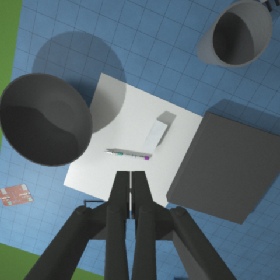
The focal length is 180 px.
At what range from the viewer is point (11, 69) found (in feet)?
3.137

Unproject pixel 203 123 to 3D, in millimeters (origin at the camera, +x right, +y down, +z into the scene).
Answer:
(125, -33, 359)

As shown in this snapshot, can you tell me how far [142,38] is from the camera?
324 millimetres

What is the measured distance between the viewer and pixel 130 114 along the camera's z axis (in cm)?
36.8

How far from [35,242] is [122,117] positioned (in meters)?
0.450

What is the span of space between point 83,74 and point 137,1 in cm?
15.9

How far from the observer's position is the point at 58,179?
42.0cm

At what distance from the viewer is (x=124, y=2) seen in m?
0.305

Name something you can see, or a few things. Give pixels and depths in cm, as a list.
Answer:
- box (228, 168): 38.2 cm
- bowl (45, 120): 36.6 cm
- hex key (92, 201): 43.7 cm
- block (155, 135): 36.5 cm
- pen (128, 155): 39.0 cm
- cup (237, 35): 29.5 cm

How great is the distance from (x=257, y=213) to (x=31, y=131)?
564mm

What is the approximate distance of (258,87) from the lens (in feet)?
1.167

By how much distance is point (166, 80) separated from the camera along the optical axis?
0.349 metres

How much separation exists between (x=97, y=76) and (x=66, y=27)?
0.101m

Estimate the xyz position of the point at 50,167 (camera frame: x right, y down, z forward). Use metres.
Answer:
(-0.217, 0.067, 0.409)

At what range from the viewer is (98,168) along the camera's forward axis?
1.345 feet
